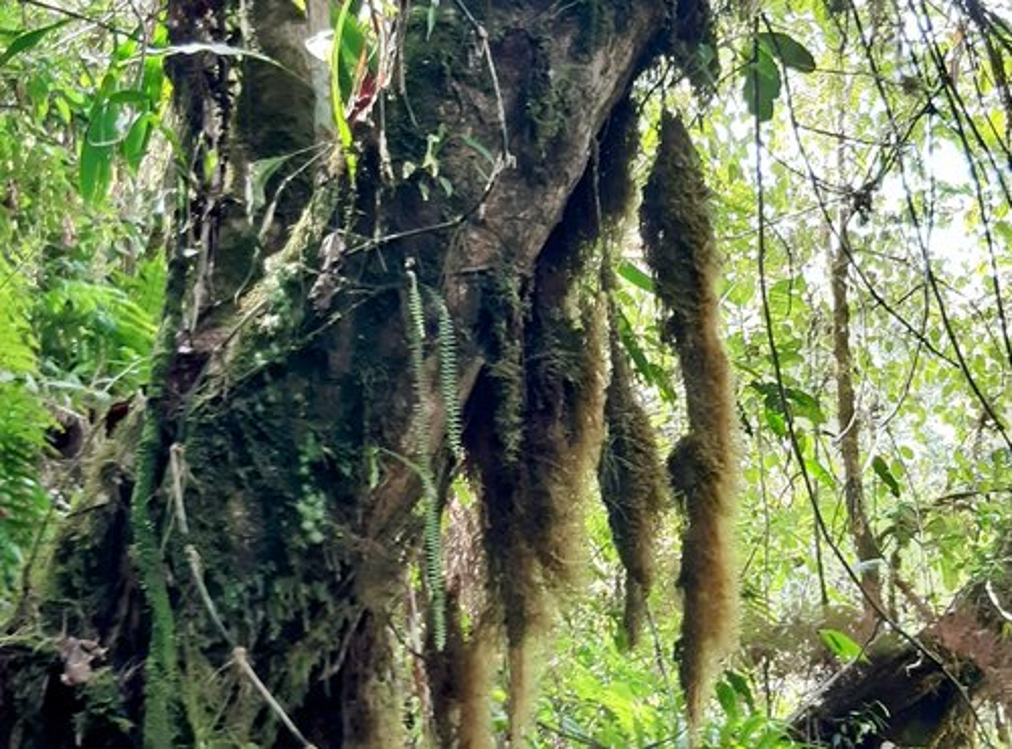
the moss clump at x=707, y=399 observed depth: 2290 mm
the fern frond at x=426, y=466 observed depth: 1903 mm
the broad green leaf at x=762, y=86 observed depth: 2580 mm
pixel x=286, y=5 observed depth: 2272 mm
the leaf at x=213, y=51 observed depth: 2105 mm
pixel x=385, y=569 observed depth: 1938 mm
